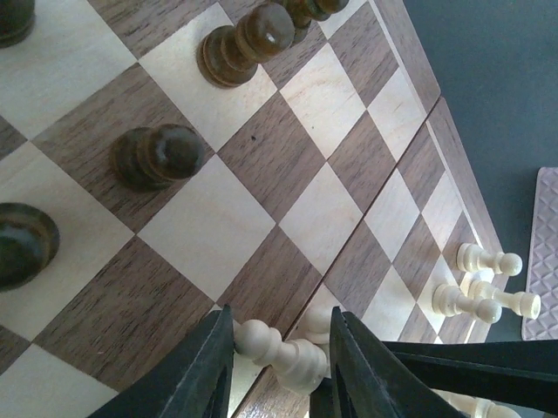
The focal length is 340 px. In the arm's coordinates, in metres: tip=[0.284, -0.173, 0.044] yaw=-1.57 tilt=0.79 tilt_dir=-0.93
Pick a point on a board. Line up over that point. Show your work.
Board: pixel (332, 195)
Spot straight below the gripper: (272, 324)
Gap right in the picture: about 0.031 m
Gap up in the picture: about 0.039 m
Picture right, in the arm's axes = (cos(yaw), sin(yaw)) = (cos(-1.57), sin(-1.57)) = (0.001, -1.000)
Picture up, in the arm's axes = (-sin(yaw), cos(yaw)) = (1.000, 0.001)
Move = gap right * picture right + gap up * picture up = 0.031 * (0.001, -1.000) + 0.039 * (1.000, 0.001) = (0.039, -0.031) m
Goal = tip + move = (0.284, -0.173) + (0.039, -0.031) = (0.323, -0.204) m
Distance to move = sqrt(0.039^2 + (-0.031)^2) = 0.050 m
Already lined up (within 0.02 m)? 0.050 >= 0.02, so no
